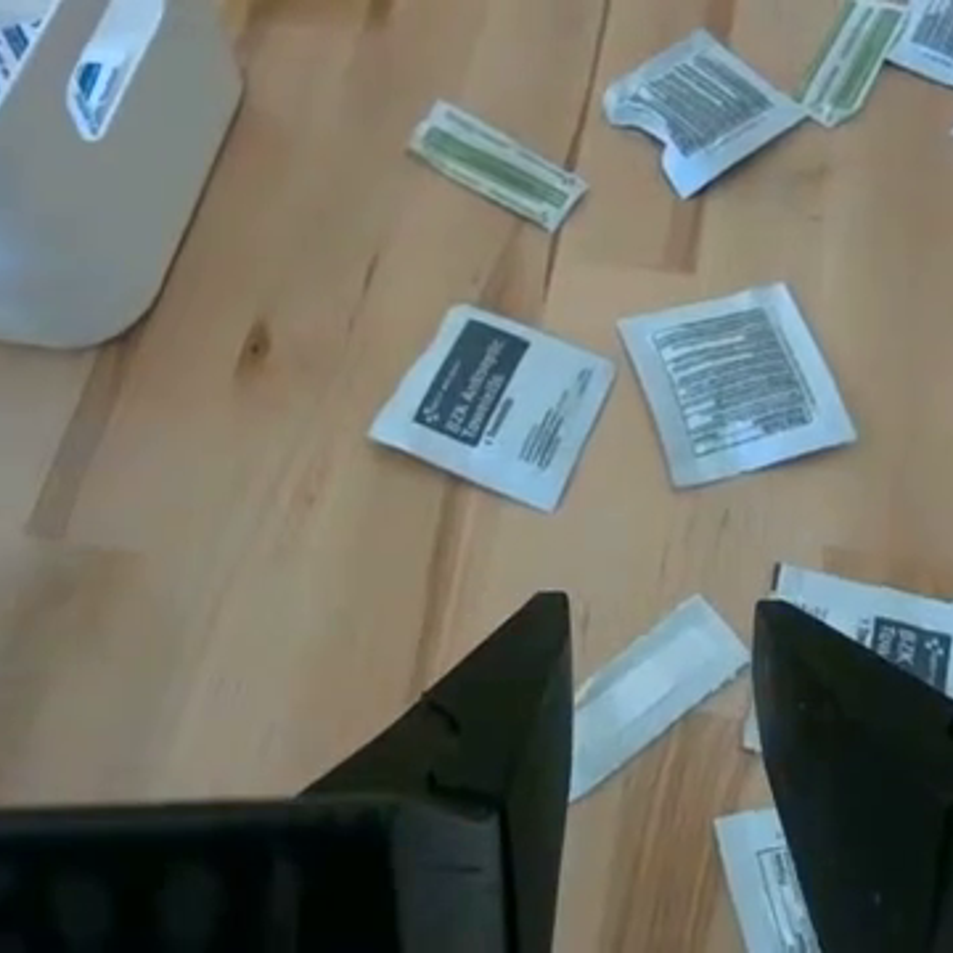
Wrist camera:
Q1. Should a person facing the camera turn right to look at the pale narrow packet near <694, 96>?
A1. no

Q2. Which way would a fan aimed from the pale narrow packet near <694, 96> at the small white square paper packet near <493, 408> push the air, right or left as seen by the camera?
A2. left

